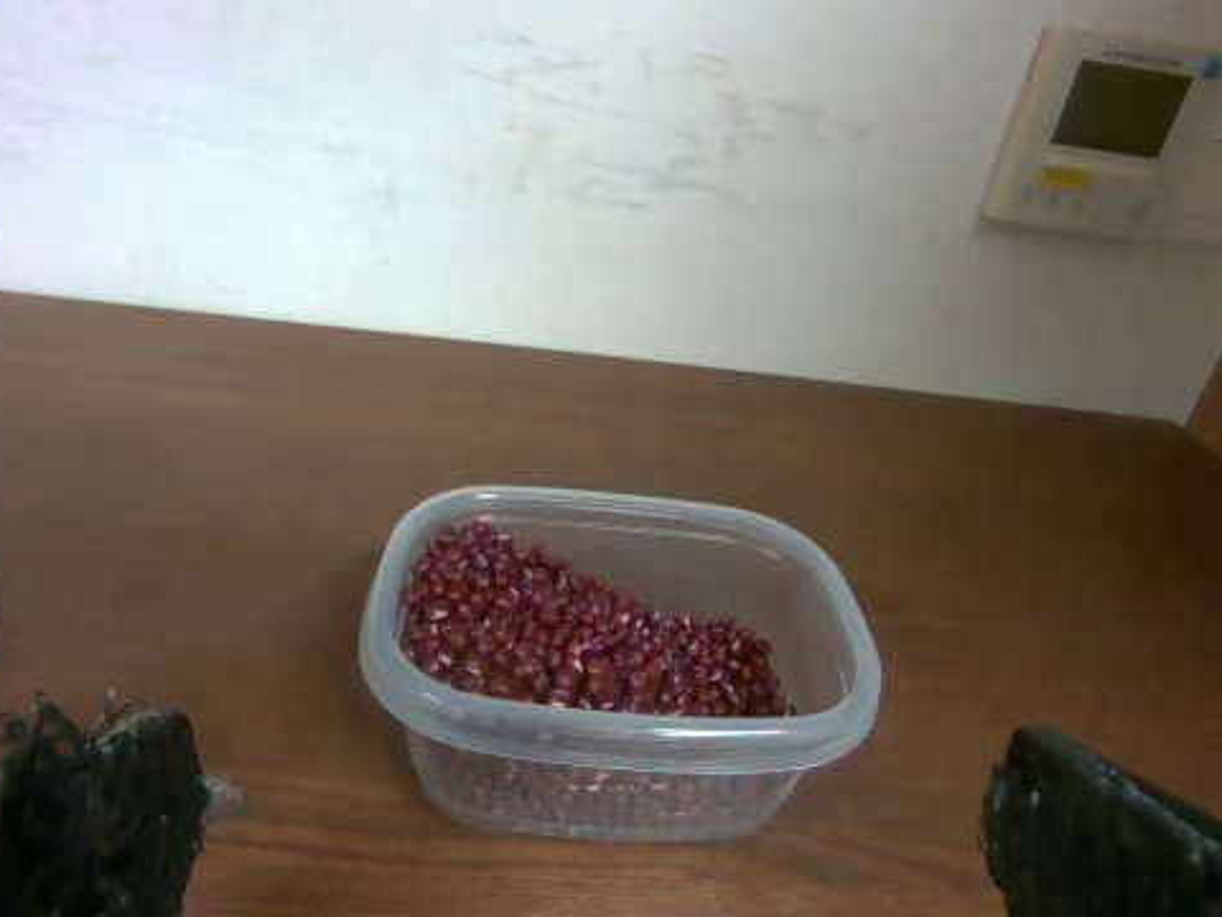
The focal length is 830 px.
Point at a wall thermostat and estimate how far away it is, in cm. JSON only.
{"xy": [1113, 110], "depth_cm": 57.3}
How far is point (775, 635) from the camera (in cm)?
31.9
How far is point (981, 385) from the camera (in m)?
0.677
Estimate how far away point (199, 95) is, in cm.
52.8
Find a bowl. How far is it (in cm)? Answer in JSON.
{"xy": [530, 767], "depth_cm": 24.5}
